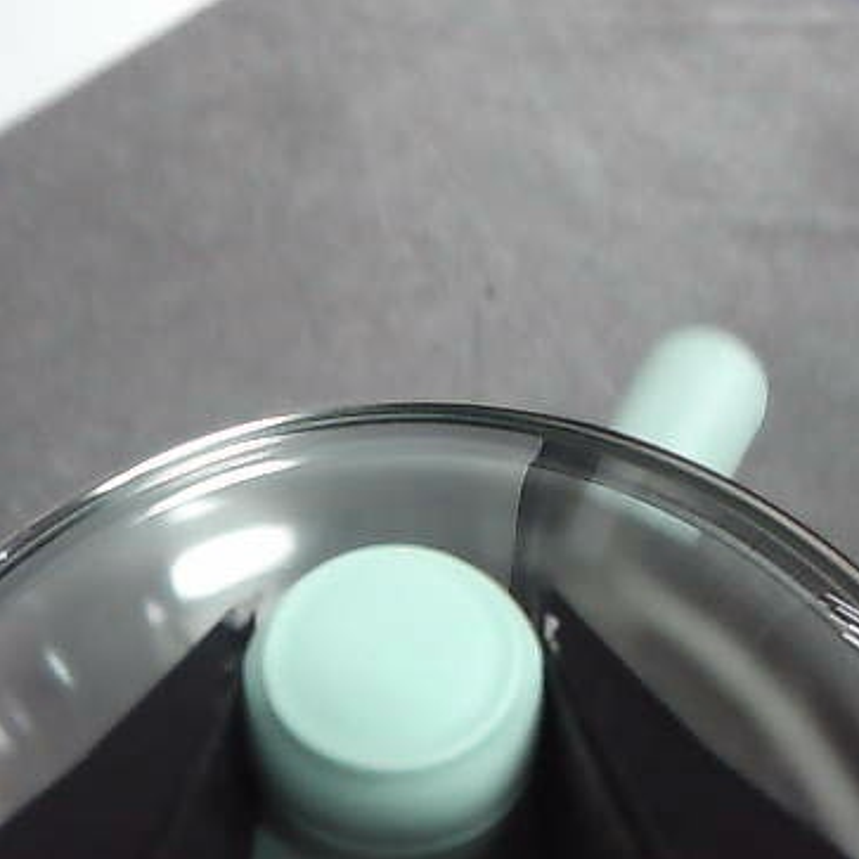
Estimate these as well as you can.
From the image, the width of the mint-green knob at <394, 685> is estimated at 1.0 in.
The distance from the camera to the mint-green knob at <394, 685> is 4.0 in.
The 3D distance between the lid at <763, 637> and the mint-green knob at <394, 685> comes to 3.2 in.
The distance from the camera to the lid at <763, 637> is 6.4 in.
